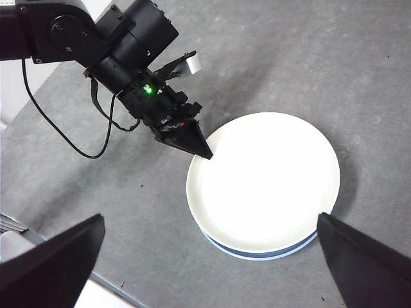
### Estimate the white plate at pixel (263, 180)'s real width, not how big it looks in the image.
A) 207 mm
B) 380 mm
A) 207 mm

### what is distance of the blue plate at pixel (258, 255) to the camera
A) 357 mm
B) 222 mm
A) 357 mm

